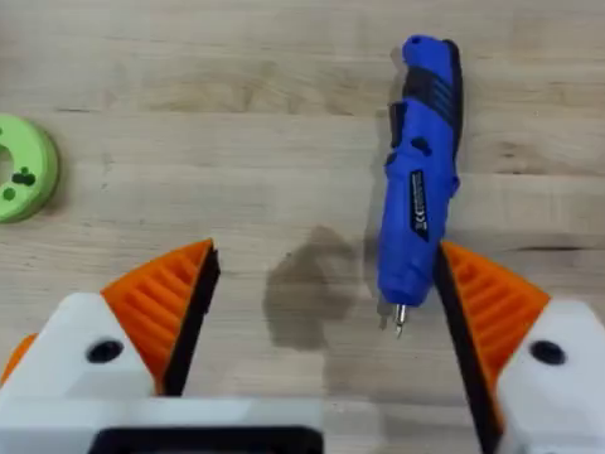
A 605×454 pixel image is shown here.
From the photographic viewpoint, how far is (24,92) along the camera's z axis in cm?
40.2

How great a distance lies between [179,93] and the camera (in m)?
0.392

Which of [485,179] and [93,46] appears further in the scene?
[93,46]

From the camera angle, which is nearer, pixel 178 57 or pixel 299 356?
pixel 299 356

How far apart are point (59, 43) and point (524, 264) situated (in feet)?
1.417

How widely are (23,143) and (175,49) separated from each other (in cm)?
14.5

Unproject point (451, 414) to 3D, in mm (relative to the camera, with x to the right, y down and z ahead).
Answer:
(114, 143, 351)

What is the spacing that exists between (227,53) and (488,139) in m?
0.229

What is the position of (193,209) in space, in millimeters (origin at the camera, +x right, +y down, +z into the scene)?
(-89, -14, 381)

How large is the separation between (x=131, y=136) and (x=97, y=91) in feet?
0.168

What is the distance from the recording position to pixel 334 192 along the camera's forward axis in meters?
0.373

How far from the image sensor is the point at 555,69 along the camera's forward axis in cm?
36.9

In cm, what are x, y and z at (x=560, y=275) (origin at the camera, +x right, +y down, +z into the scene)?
(20.1, 3.8, 35.4)

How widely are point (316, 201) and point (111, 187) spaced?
17.1cm

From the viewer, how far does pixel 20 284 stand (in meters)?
0.386

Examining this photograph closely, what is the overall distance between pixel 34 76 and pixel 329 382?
0.359 metres

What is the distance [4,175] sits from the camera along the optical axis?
394mm

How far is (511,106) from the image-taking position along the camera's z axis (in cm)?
36.9

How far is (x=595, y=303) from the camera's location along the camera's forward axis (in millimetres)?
350

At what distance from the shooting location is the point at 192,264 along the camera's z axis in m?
0.186
